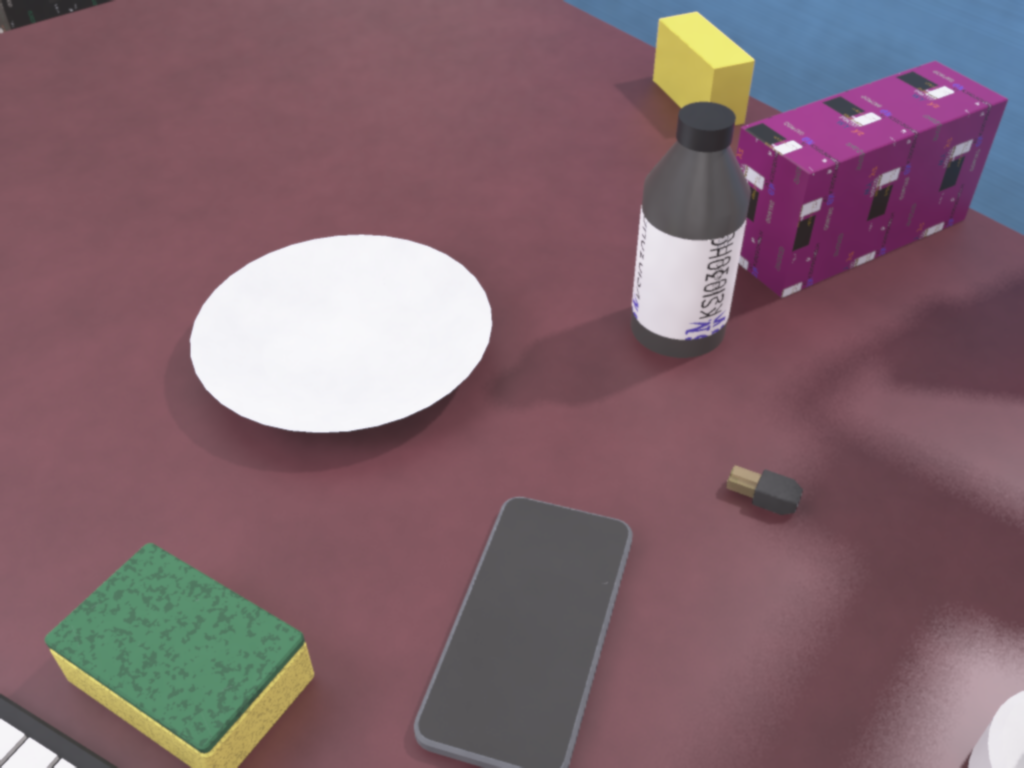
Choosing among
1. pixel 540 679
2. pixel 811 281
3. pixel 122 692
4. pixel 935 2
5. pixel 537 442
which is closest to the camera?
pixel 122 692

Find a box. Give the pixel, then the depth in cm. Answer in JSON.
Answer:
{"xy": [862, 173], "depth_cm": 62.1}

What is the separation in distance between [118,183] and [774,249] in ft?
1.566

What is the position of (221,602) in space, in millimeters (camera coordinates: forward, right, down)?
(456, -130, 97)

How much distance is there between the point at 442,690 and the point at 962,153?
48.1 centimetres

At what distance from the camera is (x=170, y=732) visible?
420mm

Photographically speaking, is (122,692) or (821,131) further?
(821,131)

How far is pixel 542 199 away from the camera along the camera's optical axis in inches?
29.23

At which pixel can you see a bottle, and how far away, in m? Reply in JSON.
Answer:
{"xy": [690, 237], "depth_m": 0.558}

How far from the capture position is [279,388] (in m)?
0.598

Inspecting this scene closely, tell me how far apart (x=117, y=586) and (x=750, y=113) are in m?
0.607

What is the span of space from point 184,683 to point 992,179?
882 millimetres

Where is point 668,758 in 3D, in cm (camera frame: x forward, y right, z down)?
(43.9, 6.7, 16.1)

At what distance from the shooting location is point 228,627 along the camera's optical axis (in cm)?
44.7

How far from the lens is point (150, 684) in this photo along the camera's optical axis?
427 mm

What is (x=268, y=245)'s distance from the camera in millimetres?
705

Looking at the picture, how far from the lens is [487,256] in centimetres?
69.4

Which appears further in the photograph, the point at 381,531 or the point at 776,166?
the point at 776,166

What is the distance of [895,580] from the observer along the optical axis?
503 millimetres
